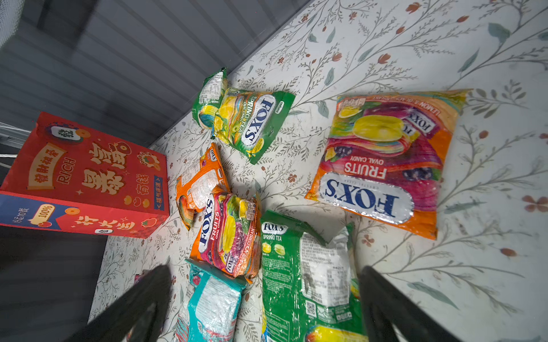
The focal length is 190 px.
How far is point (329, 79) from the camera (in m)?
0.32
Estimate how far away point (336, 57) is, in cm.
32.0
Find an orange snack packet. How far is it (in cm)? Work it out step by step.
Position in the image: (227, 242)
Endpoints: (221, 270), (243, 199)
Span in the image = √((243 − 221)² + (270 − 199)²) = 74 px
Real span ≈ 10.8 cm
Distance = focal length × real span ÷ span in the image = 190 × 10.8 ÷ 74 = 27.7 cm
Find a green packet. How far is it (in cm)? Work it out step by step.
Position in the image: (250, 116)
Endpoints: (222, 102), (277, 131)
Span in the image = √((277 − 222)² + (131 − 102)²) = 62 px
Real span ≈ 12.0 cm
Distance = focal length × real span ÷ span in the image = 190 × 12.0 ÷ 62 = 36.8 cm
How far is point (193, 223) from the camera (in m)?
0.43
